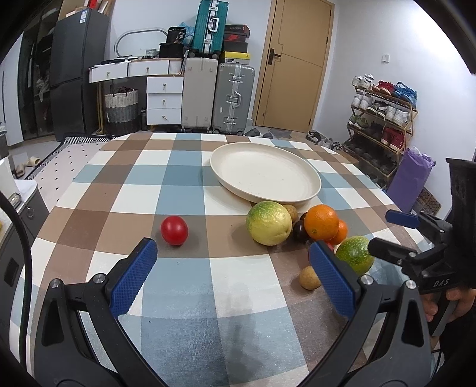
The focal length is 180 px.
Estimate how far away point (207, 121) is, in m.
1.98
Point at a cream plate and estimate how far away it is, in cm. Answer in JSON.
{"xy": [258, 172], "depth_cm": 39.5}
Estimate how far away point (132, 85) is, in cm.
165.1
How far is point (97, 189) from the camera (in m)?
0.27
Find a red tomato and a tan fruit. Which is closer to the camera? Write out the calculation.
Red tomato: at (174, 230), depth ≈ 20.2 cm
Tan fruit: at (309, 281), depth ≈ 17.1 cm
Compare the depths: 17.1 < 20.2
Answer: tan fruit
